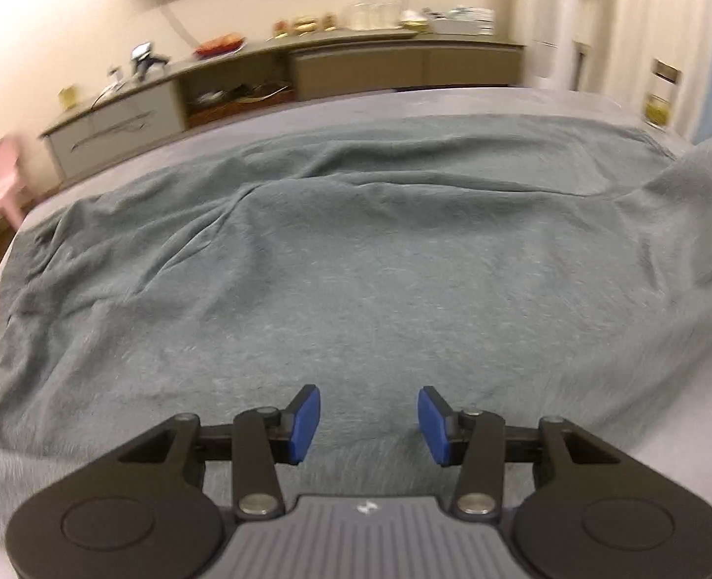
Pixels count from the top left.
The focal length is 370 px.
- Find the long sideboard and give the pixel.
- column 278, row 85
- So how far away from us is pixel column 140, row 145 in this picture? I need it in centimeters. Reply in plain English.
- Somewhere near 128 cm.
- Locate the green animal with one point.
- No green animal in view, so I can't say.
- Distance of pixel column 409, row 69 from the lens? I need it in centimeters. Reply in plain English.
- Approximately 137 cm.
